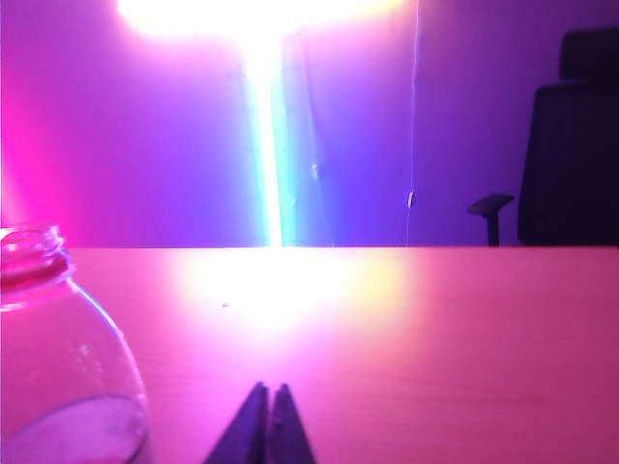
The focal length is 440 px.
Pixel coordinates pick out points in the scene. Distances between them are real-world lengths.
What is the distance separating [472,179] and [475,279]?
1.274 metres

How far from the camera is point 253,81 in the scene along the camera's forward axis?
1.784m

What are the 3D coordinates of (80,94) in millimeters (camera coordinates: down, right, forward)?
(-602, -1034, 1951)

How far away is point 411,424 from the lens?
0.366 metres

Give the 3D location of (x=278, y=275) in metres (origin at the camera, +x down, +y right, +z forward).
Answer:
(0.071, -0.058, 0.683)

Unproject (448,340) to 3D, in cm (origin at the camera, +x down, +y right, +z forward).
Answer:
(11.9, 14.4, 47.8)

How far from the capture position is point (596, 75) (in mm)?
1360

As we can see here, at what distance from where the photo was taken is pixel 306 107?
1799 mm

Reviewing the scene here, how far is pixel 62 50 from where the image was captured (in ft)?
6.206

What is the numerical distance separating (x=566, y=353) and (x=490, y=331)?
75 mm

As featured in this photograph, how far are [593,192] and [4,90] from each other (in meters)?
2.450

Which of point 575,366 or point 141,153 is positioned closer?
point 575,366

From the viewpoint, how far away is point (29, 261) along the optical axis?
15.1 cm

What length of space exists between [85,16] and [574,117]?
1886 mm

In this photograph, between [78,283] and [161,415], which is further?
[78,283]

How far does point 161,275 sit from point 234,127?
1.265 meters

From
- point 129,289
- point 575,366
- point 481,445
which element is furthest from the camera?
point 129,289

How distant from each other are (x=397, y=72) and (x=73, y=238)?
5.865 ft

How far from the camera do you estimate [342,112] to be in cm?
178.3

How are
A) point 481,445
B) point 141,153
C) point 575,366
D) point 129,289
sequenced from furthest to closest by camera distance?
point 141,153 > point 129,289 > point 575,366 > point 481,445

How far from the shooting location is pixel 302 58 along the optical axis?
1.723 metres

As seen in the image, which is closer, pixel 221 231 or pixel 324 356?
pixel 324 356

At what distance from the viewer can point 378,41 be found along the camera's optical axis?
1.650 m
